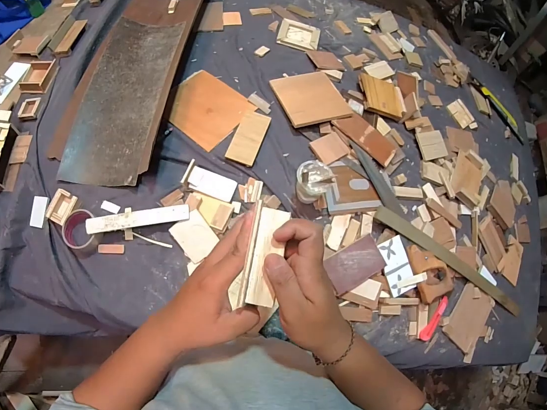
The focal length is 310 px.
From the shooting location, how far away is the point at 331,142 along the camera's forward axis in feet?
2.347

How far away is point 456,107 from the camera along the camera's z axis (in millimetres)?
862

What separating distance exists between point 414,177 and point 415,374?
1223 mm

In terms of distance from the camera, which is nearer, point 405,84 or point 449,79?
point 405,84

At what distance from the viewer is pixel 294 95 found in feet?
2.392

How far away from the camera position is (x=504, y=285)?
0.716m

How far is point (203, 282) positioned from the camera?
10.96 inches

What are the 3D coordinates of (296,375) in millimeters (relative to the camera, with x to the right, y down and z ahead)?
(30, 190, 305)

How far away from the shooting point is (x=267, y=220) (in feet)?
0.943

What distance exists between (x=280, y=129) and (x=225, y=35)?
361 mm

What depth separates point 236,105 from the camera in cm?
70.7

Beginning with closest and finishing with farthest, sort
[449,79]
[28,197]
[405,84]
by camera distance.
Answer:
1. [28,197]
2. [405,84]
3. [449,79]

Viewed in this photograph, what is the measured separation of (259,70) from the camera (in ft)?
2.483

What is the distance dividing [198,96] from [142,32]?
1.072 ft

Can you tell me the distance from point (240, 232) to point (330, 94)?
1.879 feet

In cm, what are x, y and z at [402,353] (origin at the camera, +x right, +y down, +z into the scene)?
(32.3, 34.3, 62.7)

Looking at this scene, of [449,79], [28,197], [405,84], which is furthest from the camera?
[449,79]

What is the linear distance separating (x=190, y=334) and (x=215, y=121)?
52.6 centimetres

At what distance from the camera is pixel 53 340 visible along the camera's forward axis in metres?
0.798

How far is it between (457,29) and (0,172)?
290.4 cm

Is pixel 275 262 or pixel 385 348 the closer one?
pixel 275 262

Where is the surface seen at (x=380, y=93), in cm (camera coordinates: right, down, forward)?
(29.5, -30.8, 75.9)
